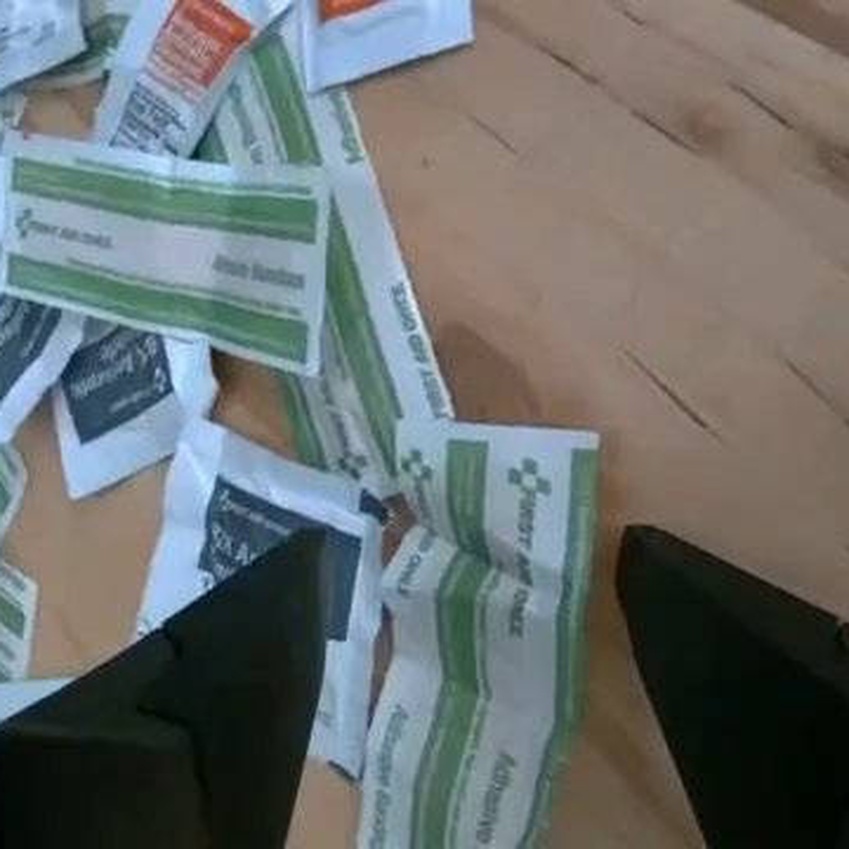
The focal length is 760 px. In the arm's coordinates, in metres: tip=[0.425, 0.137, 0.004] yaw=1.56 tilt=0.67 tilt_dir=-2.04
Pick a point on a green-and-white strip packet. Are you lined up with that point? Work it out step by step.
Green-and-white strip packet: pixel (486, 574)
Where the gripper would land if it went straight down: (517, 538)
Error right in the picture ≈ -0.006 m
Error up in the picture ≈ -0.006 m
Picture right, in the arm's axes = (cos(yaw), sin(yaw)) = (cos(1.56), sin(1.56)) = (0.011, 1.000)
Picture up, in the arm's axes = (-sin(yaw), cos(yaw)) = (-1.000, 0.011)
Move = error right × picture right + error up × picture up = -0.006 × (0.011, 1.000) + (-0.006) × (-1.000, 0.011) = (0.006, -0.006) m
New position = tip + move = (0.425, 0.137) + (0.006, -0.006) = (0.431, 0.131) m
Length of the move = √(0.006² + (-0.006)²) = 0.008 m
Lined up (within 0.02 m)? 0.008 < 0.02, so yes
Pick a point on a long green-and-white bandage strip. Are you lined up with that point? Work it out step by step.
Long green-and-white bandage strip: pixel (277, 126)
Where the gripper would land if it went straight down: (517, 538)
Error right in the picture ≈ -0.050 m
Error up in the picture ≈ 0.069 m
Picture right, in the arm's axes = (cos(yaw), sin(yaw)) = (cos(1.56), sin(1.56)) = (0.011, 1.000)
Picture up, in the arm's axes = (-sin(yaw), cos(yaw)) = (-1.000, 0.011)
Move = error right × picture right + error up × picture up = -0.050 × (0.011, 1.000) + 0.069 × (-1.000, 0.011) = (-0.070, -0.049) m
New position = tip + move = (0.425, 0.137) + (-0.070, -0.049) = (0.355, 0.088) m
Length of the move = √((-0.070)² + (-0.049)²) = 0.085 m
Lined up (within 0.02 m)? 0.085 ≥ 0.02, so no
